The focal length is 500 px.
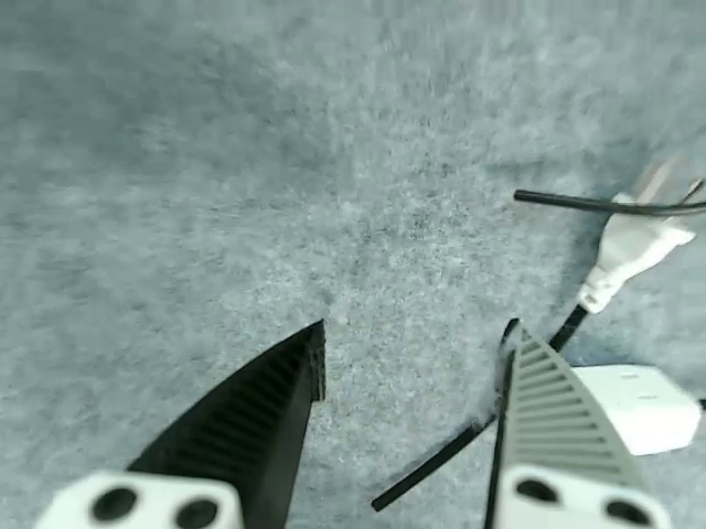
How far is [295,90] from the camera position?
0.154 metres

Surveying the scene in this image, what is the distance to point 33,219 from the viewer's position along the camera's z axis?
0.574 feet

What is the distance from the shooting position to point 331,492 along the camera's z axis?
22.6cm

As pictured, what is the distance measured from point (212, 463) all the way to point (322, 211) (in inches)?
4.03

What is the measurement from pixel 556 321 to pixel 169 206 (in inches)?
5.76

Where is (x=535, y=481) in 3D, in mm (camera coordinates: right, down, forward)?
(28, 33, 77)

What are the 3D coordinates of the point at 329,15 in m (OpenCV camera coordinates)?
(-0.007, -0.072, 0.145)

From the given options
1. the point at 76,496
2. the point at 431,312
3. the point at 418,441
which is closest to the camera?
the point at 76,496

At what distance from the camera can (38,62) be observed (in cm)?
15.2

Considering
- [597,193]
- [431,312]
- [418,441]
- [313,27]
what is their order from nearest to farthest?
[313,27] < [597,193] < [431,312] < [418,441]

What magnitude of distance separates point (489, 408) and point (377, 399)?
0.046m

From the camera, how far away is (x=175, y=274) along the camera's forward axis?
0.183 m

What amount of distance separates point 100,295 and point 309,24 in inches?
4.84

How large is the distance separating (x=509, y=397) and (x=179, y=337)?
0.453 ft

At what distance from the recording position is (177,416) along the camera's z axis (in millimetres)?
211

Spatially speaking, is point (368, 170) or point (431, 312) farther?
point (431, 312)

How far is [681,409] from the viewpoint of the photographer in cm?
17.5

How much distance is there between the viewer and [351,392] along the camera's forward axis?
0.203 m

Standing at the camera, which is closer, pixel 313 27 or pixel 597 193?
pixel 313 27

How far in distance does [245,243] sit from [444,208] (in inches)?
2.78

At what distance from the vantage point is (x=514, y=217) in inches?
6.73

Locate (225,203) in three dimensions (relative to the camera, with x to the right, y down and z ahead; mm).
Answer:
(-43, -21, 171)

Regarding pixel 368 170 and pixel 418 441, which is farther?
pixel 418 441
